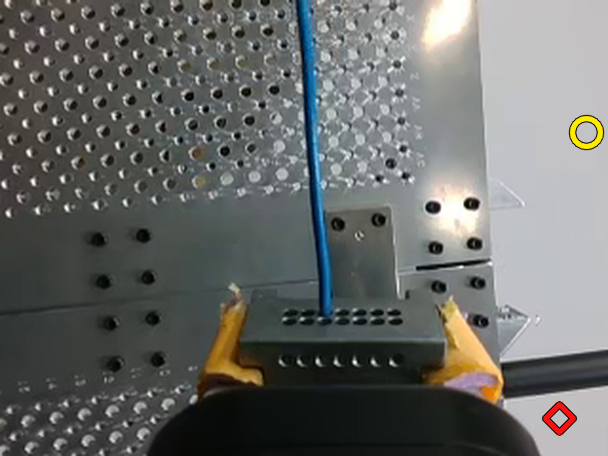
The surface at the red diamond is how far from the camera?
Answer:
19.3 in.
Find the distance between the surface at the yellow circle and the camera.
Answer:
17.6 in.
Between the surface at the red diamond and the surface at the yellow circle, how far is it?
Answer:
9.7 in.
